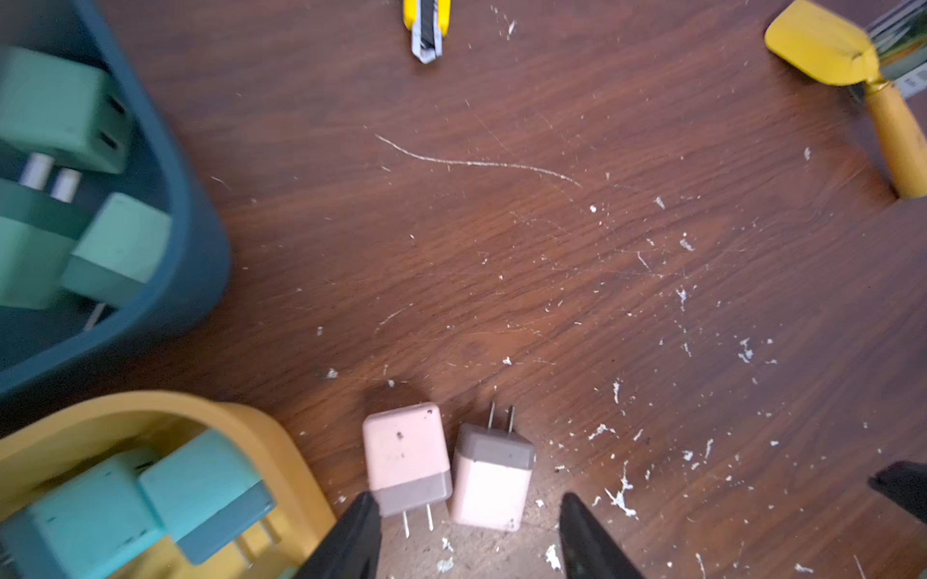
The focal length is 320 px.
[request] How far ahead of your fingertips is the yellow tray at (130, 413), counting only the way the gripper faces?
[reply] ~23 mm.
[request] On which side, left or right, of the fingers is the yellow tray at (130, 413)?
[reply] Left.
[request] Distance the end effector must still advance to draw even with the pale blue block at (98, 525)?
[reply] ~20 mm.
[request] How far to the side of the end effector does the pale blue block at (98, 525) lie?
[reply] 151 mm left.
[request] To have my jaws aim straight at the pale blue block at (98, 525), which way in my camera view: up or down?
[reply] Down.
